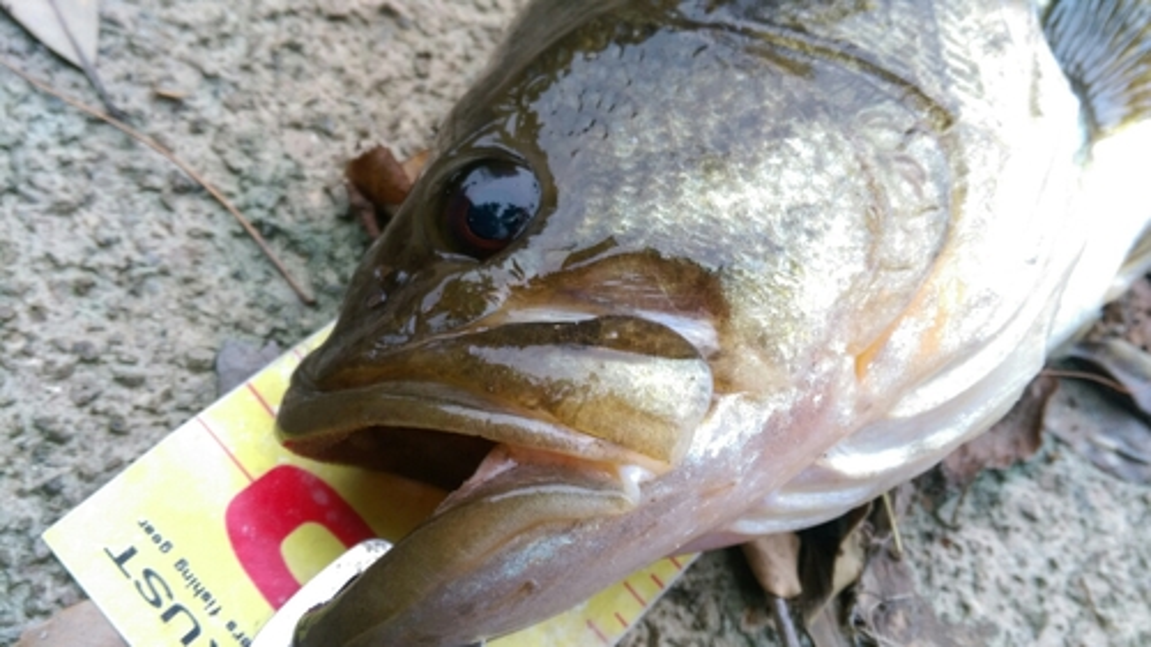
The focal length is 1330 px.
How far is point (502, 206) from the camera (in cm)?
15.7
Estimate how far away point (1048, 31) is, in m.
0.194
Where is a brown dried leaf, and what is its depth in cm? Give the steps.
Pixel: (1004, 438)
Endpoints: (949, 484), (1057, 387)
Size in the image = sqrt((1057 - 949)^2 + (484 - 387)^2) = 145 px
Actual size: about 2.5 cm
Distance = focal length * actual size / size in the image = 1330 * 2.5 / 145 = 22.9 cm
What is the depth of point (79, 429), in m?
0.192
